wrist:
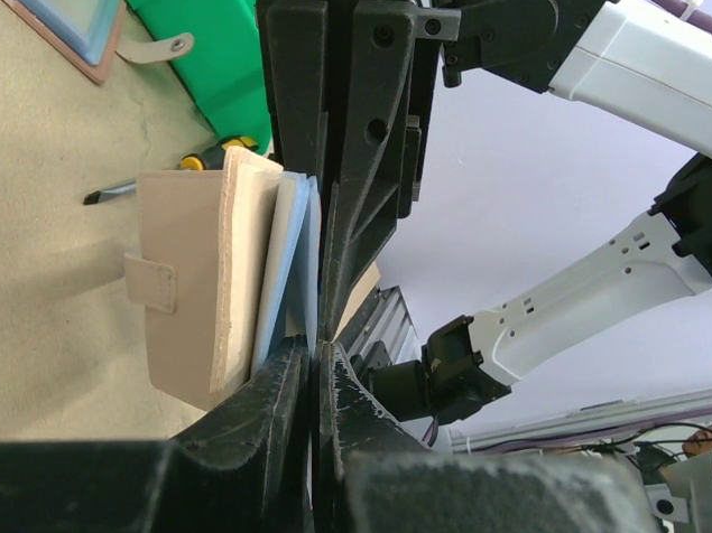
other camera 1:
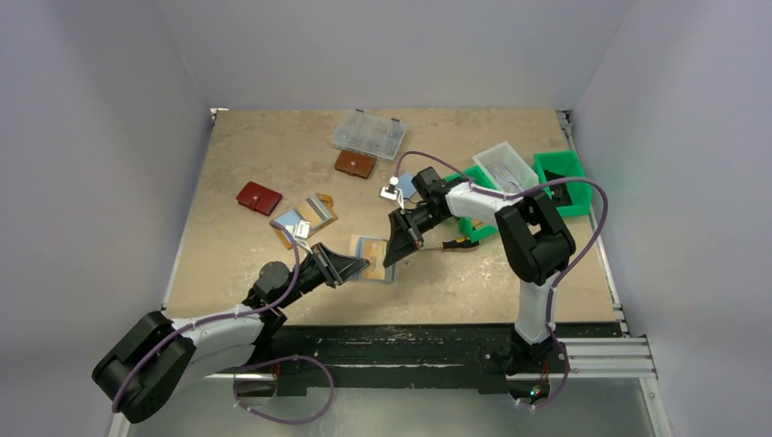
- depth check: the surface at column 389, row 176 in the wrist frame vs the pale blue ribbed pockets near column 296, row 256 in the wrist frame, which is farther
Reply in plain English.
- Of the two, the surface at column 389, row 176 in the wrist frame and the pale blue ribbed pockets near column 296, row 256 in the wrist frame, the farther is the surface at column 389, row 176 in the wrist frame.
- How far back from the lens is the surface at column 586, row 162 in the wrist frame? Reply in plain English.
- Relative to the camera, the surface at column 586, row 162 in the wrist frame sits at a depth of 0.697 meters.
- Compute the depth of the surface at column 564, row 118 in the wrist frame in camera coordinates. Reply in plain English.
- The camera depth at the surface at column 564, row 118 in the wrist frame is 0.690 meters.
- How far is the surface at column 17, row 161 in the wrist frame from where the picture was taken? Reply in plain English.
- The estimated depth of the surface at column 17, row 161 in the wrist frame from the camera is 0.228 meters.
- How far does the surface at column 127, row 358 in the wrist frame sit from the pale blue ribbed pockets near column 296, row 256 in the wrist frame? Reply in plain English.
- The pale blue ribbed pockets near column 296, row 256 in the wrist frame and the surface at column 127, row 358 in the wrist frame are 0.170 meters apart.
